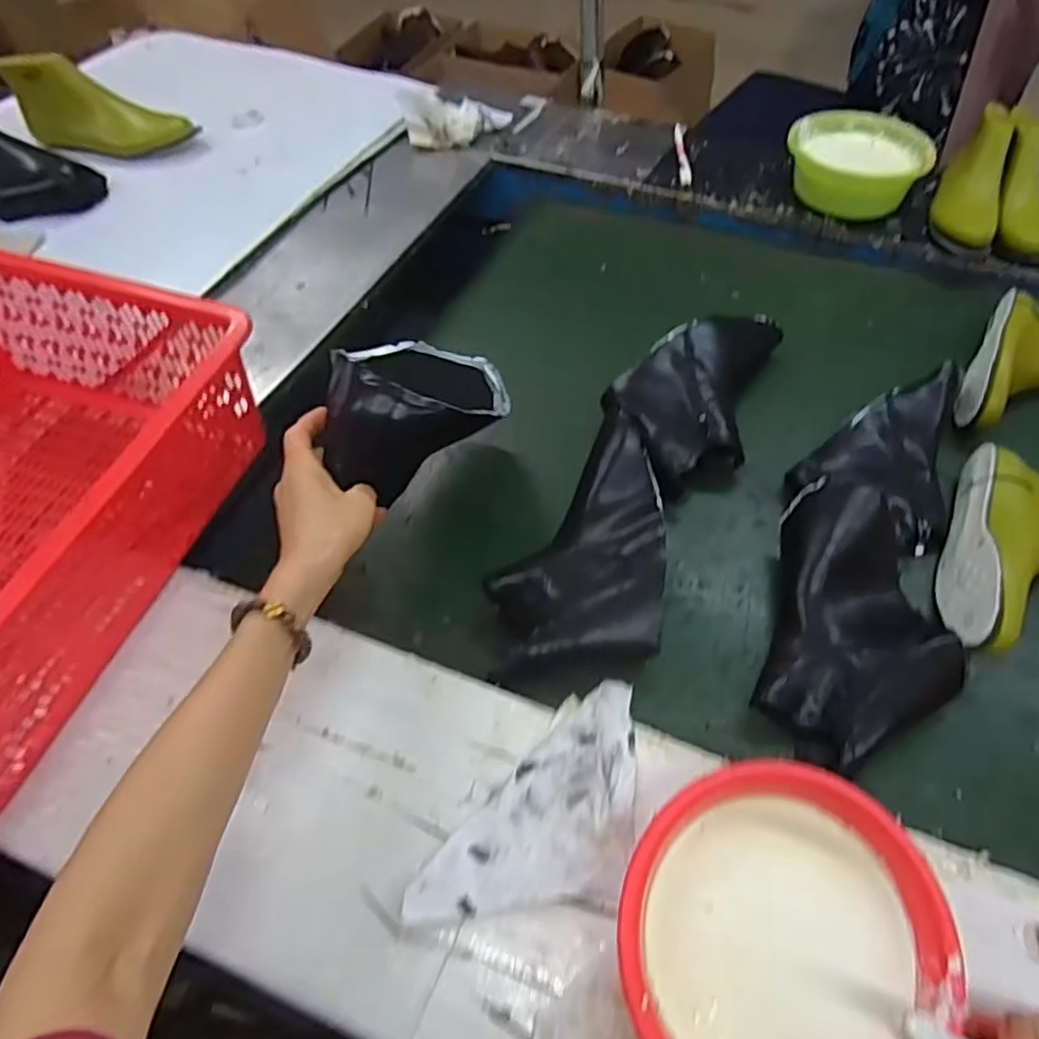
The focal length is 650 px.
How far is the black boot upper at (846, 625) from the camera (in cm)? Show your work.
Edge pixels: (850, 481), (850, 775)
True size ≈ 25.0 cm
Size in the image = 775 − 481 = 294 px
Distance from the camera = focal length × true size / size in the image = 650 × 25.0 / 294 = 55.3 cm
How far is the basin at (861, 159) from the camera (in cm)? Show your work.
Edge pixels: (788, 152), (936, 152)
True size ≈ 21.0 cm
Size in the image = 936 − 788 = 148 px
Distance from the camera = focal length × true size / size in the image = 650 × 21.0 / 148 = 92.2 cm
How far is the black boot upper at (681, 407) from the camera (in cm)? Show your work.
Edge pixels: (639, 431), (782, 332)
True size ≈ 19.1 cm
Size in the image = √((782 − 639)² + (431 − 332)²) = 174 px
Distance from the camera = focal length × true size / size in the image = 650 × 19.1 / 174 = 71.4 cm
